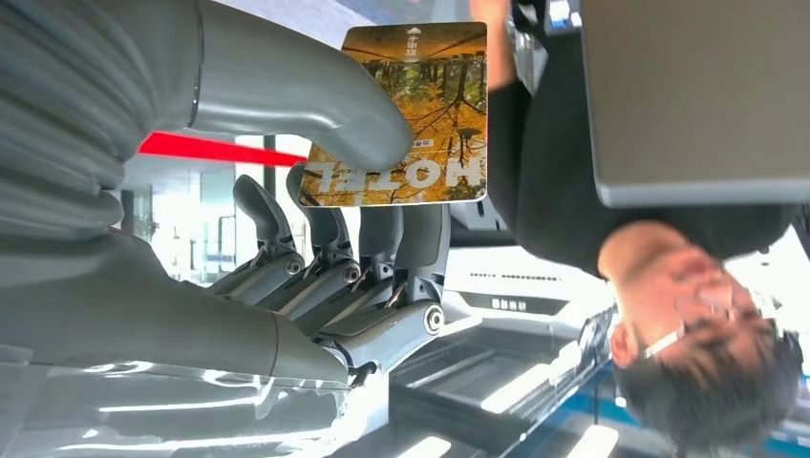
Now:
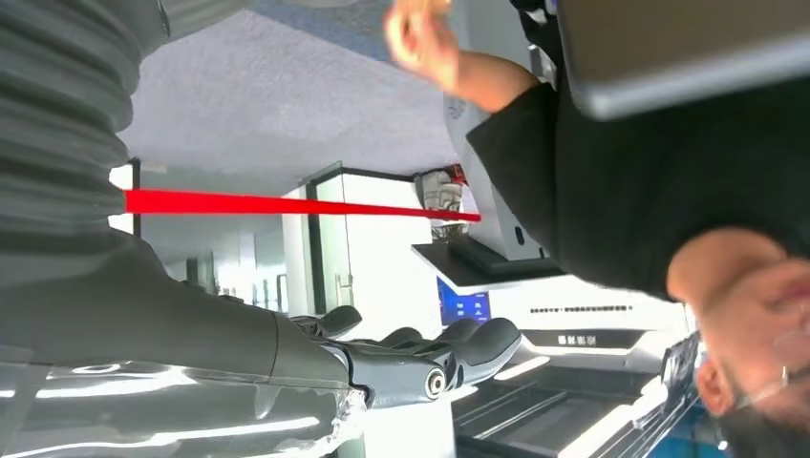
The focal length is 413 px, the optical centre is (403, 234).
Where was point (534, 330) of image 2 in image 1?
[471, 293]
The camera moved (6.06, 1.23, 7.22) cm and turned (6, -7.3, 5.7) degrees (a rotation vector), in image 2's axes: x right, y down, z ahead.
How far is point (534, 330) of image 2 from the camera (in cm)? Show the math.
In image 1: (471, 293)
Lens distortion: small
With the camera's turn undone = (471, 293) rotated by (-6, 7.3, -5.7) degrees = (537, 330)
Shift in x = 537 - 534 = 3 px, too small to triangulate
Depth: about 622.3 cm
